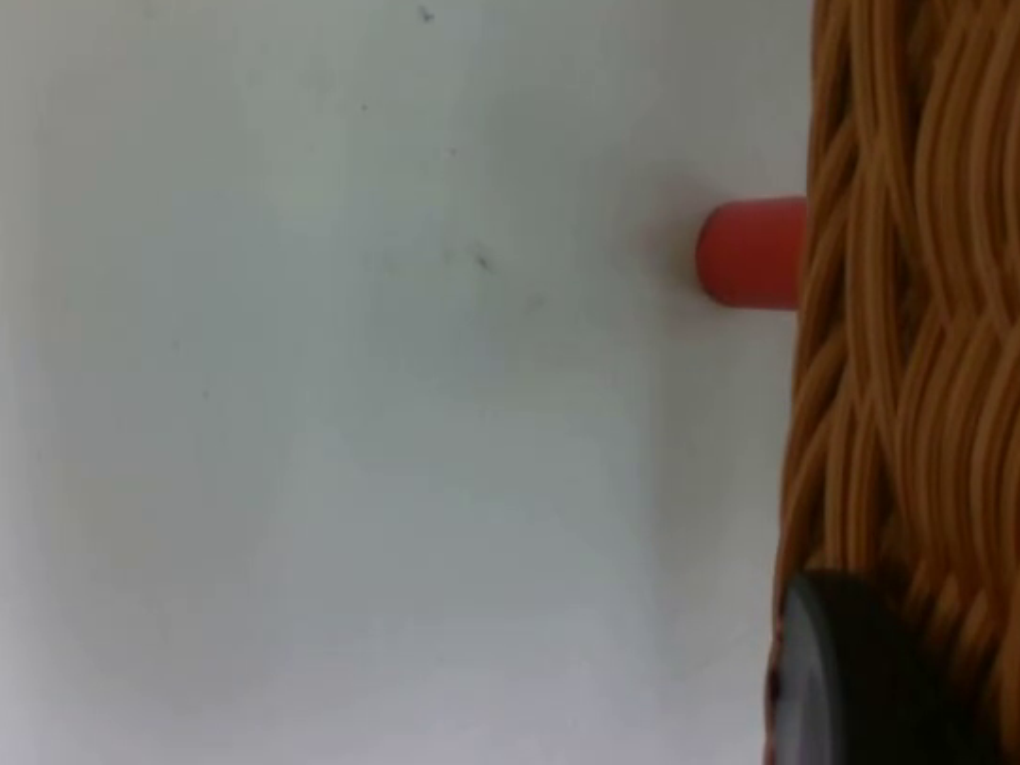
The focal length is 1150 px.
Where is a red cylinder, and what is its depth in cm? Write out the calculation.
Location: (752, 240)
Endpoints: (751, 201), (751, 306)
Apparent size = 306 − 201 = 105 px
Physical size ≈ 2.7 cm
Depth = focal length × physical size ÷ apparent size = 1150 × 2.7 ÷ 105 = 29.6 cm
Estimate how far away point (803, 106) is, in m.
0.319
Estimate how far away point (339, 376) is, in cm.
26.4
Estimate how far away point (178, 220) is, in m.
0.248
